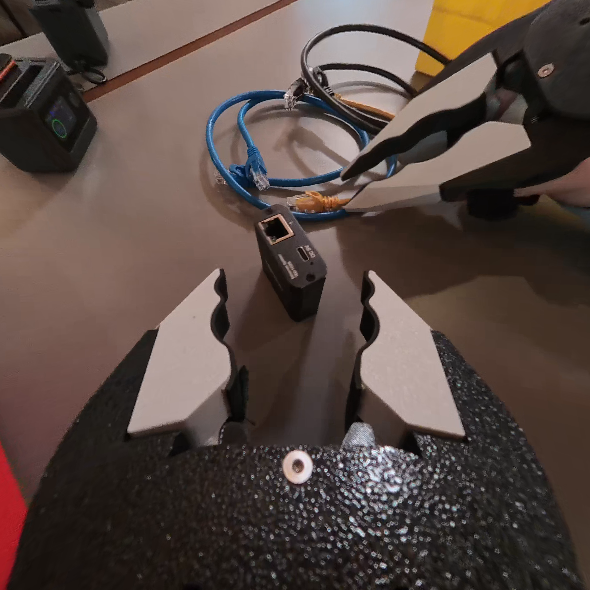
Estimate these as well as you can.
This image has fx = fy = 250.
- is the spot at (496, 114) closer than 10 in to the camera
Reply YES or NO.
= YES.
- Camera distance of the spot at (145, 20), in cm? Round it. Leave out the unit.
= 33
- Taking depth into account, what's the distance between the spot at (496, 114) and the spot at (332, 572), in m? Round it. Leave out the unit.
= 0.23
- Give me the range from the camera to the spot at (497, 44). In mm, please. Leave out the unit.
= 139
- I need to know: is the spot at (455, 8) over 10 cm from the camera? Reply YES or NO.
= YES.
